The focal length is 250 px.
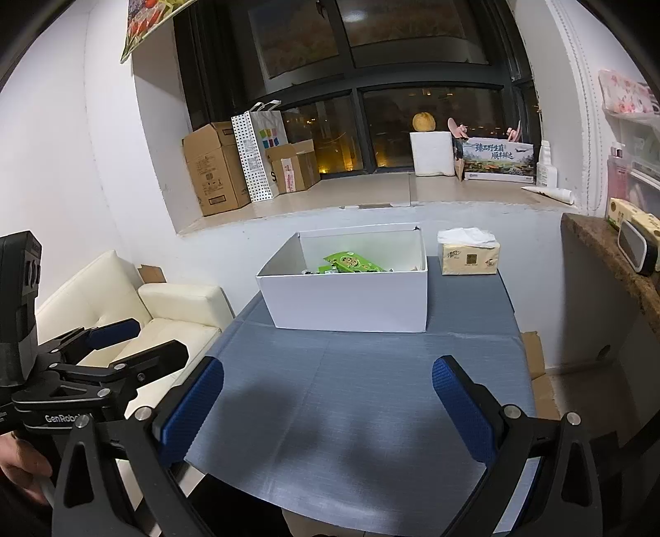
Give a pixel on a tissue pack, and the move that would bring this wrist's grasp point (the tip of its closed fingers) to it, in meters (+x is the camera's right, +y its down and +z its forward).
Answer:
(468, 257), offset (0.305, -0.097, 0.349)

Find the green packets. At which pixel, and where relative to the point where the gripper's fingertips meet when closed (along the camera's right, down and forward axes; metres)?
(351,263), offset (0.053, -0.082, 0.393)

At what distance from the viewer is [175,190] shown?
891 mm

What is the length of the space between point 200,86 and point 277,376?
4.795 ft

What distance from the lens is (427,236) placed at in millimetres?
635

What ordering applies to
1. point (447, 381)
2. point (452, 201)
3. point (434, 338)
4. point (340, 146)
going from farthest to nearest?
point (340, 146), point (452, 201), point (434, 338), point (447, 381)

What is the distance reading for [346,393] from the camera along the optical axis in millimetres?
335

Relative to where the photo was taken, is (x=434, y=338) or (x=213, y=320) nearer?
(x=434, y=338)

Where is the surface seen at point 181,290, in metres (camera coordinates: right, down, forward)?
(-0.650, 0.022, 1.019)

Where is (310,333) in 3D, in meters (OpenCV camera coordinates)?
(-0.027, 0.088, 0.459)

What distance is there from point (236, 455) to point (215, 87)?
1.556m

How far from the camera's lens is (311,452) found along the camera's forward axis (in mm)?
267

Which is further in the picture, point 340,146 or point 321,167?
point 321,167

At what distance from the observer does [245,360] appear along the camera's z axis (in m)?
0.428

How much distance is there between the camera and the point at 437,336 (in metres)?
0.385

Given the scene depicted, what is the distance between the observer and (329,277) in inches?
15.22

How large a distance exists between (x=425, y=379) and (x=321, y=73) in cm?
132.8

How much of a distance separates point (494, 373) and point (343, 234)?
16.26 inches

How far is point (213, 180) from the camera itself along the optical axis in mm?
936
